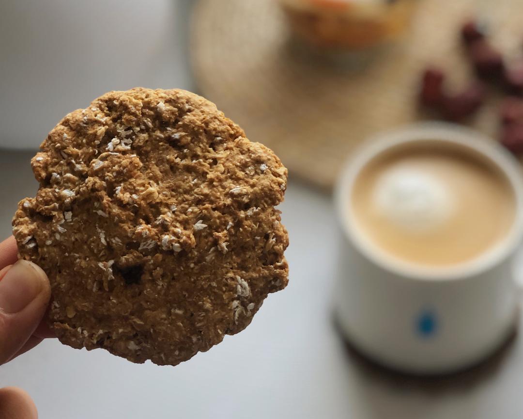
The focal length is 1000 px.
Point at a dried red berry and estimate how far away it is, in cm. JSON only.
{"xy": [464, 102], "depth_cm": 45.1}
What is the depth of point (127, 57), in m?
0.29
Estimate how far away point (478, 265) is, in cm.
36.4
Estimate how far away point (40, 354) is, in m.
0.29
